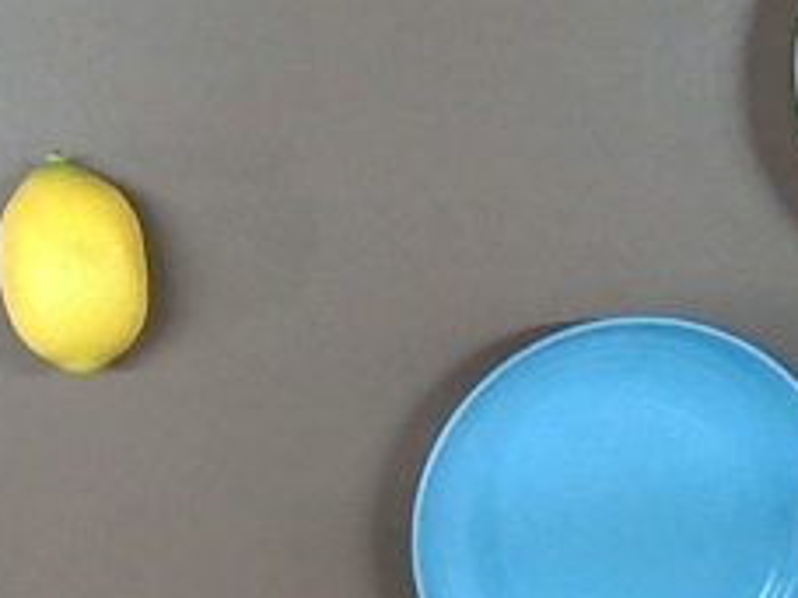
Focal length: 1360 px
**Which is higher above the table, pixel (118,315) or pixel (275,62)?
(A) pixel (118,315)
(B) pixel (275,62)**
A

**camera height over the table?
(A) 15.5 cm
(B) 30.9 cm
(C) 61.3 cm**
C

